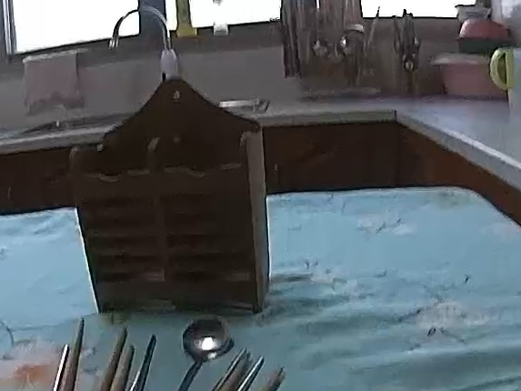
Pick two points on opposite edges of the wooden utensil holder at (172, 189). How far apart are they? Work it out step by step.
Real size ≈ 19.0 cm
Edge pixels: (162, 83), (175, 306)
Size in the image = sqrt((175 - 162)^2 + (306 - 83)^2) = 223 px
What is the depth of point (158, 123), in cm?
46.8
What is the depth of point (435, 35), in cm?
178.5
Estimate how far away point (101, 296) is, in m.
0.46
